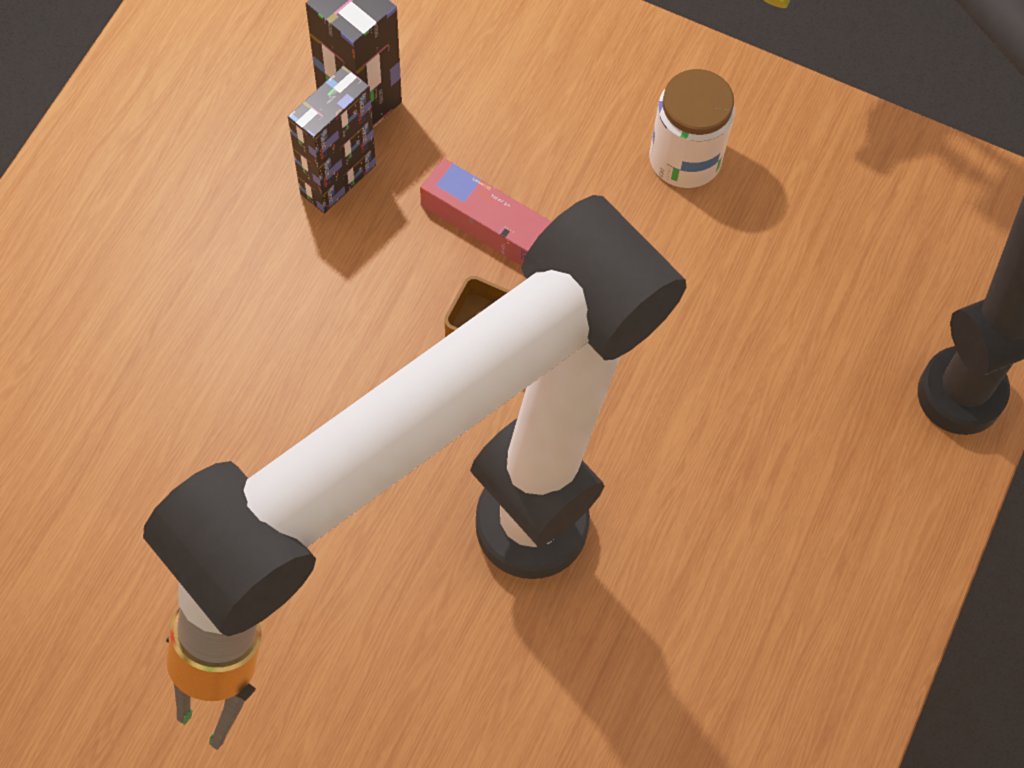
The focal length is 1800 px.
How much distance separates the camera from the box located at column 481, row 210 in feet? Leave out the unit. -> 6.5
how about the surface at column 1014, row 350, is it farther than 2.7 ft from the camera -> Yes.
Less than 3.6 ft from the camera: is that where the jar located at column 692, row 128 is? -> No.
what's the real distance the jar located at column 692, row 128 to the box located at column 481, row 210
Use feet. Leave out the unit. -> 0.8
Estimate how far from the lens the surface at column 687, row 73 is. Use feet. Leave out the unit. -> 6.4
